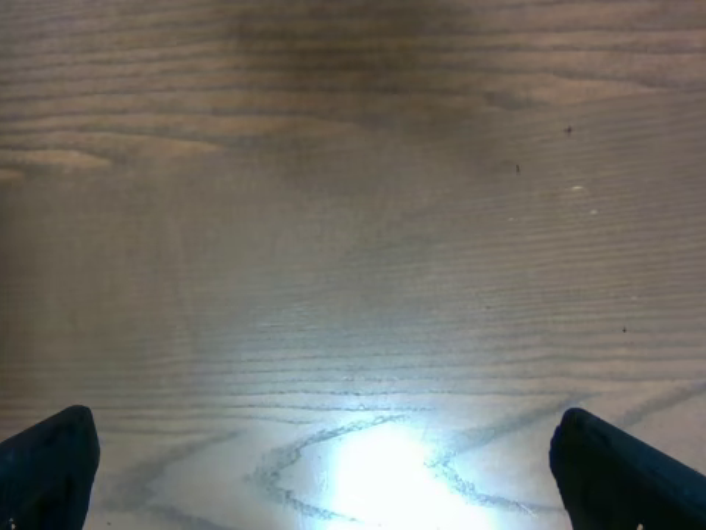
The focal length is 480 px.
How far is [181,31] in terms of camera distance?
0.990 feet

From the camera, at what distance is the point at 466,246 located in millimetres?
307

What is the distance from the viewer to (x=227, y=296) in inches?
12.10

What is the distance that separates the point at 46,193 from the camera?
11.99 inches

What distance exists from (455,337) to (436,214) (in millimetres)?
79

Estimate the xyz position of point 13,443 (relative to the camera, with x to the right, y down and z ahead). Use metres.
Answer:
(-0.056, 0.030, 0.075)

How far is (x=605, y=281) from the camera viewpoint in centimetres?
30.7

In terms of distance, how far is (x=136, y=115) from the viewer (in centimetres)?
30.3

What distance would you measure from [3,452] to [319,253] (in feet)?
0.788

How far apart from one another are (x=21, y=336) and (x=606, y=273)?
0.385 meters

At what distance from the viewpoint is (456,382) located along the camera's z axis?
12.18 inches

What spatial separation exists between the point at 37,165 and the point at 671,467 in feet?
1.180

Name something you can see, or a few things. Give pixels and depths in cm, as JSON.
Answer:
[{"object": "table", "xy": [333, 192], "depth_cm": 30.5}]

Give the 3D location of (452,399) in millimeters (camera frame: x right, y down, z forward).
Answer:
(63, 86, 310)

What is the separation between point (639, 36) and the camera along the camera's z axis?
30.3 cm
